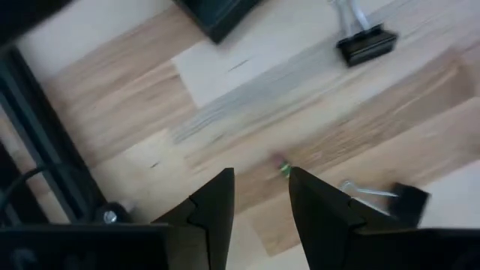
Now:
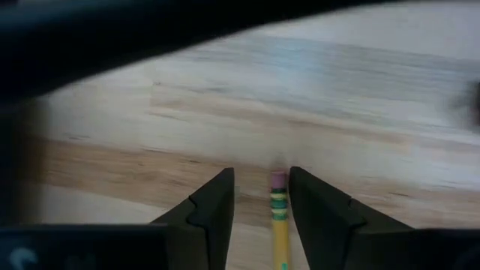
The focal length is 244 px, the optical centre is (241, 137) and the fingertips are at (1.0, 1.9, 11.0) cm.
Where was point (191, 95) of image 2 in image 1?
[206, 151]
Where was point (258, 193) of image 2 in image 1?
[272, 175]
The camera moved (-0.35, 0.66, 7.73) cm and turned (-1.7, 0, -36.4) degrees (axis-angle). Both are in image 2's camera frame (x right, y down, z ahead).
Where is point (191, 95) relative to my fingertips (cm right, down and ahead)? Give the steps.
Same point in image 1: (206, 151)
Lens distortion: small
With the camera's turn undone = (206, 151) rotated by (1.7, 0, 36.4) degrees = (207, 121)
Parallax in y = 121 - 95 = 26 px
Pixels from centre = 121 - 137 = -16 px
Depth = (focal length * move down - pixels from centre * move ahead) / parallax = (244 * 0.66 - (-16) * 7.73) / 26 = (161.04 - (-123.68)) / 26 = 284.72 / 26 = 11.0 cm
Right of the camera = (x - centre x) * depth / focal length = (191 - 241) * 11.0 / 244 = -2.3 cm
Down from the camera = (y - centre y) * depth / focal length = (95 - 137) * 11.0 / 244 = -1.9 cm
Offset = (right, down, depth) - fingertips = (-2.3, -1.9, 11.0) - (1.0, 1.9, 11.0) = (-3.3, -3.8, 0.0) cm
If I closed now, would that point be between the fingertips? no
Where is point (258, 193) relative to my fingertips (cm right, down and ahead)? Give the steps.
Same point in image 1: (272, 175)
Lens distortion: small
With the camera's turn undone = (272, 175) rotated by (1.7, 0, 36.4) degrees = (246, 179)
Parallax in y = 179 - 193 = -14 px
Pixels from centre = 179 - 137 = 42 px
Depth = (focal length * move down - pixels from centre * move ahead) / parallax = (244 * 0.66 - 42 * 7.73) / (-14) = (161.04 - 324.66) / (-14) = -163.62 / (-14) = 11.7 cm
Right of the camera = (x - centre x) * depth / focal length = (258 - 241) * 11.7 / 244 = 0.8 cm
Down from the camera = (y - centre y) * depth / focal length = (193 - 137) * 11.7 / 244 = 2.7 cm
Offset = (right, down, depth) - fingertips = (0.8, 2.7, 11.7) - (1.0, 1.9, 11.0) = (-0.2, 0.8, 0.7) cm
If I closed now, would that point be between the fingertips? yes
